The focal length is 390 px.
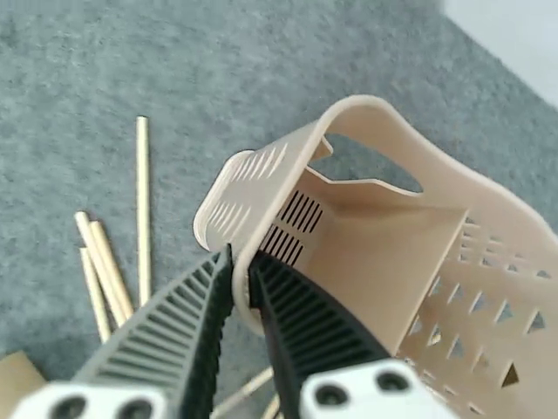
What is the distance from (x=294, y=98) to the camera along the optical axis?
10.30 inches

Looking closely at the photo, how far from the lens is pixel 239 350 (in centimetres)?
25.4

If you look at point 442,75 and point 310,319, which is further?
point 442,75

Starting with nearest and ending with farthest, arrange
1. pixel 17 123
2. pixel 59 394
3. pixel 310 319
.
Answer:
pixel 59 394 → pixel 310 319 → pixel 17 123

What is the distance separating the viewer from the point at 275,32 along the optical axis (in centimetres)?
25.8

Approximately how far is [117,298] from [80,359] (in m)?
0.04

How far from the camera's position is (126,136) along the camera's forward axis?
0.24 metres

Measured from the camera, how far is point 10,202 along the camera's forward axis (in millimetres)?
226

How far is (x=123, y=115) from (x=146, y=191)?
48 millimetres

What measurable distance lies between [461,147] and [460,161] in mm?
10

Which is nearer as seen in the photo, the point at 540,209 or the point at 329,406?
the point at 329,406

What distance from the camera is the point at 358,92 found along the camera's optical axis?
0.26 metres

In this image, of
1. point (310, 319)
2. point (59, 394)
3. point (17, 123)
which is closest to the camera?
point (59, 394)

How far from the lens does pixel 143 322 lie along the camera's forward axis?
0.314ft

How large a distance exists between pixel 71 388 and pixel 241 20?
238 millimetres

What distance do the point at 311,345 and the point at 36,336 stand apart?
21.3cm

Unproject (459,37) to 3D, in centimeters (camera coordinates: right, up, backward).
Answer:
(12.3, 11.9, -27.0)

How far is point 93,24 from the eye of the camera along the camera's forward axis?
235mm

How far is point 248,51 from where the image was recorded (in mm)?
255

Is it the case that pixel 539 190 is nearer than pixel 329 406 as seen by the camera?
No

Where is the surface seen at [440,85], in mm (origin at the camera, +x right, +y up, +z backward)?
(111, 87, -270)

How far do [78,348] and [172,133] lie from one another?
142 mm

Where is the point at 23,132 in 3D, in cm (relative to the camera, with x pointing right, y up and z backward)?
(-14.6, 4.6, -22.6)
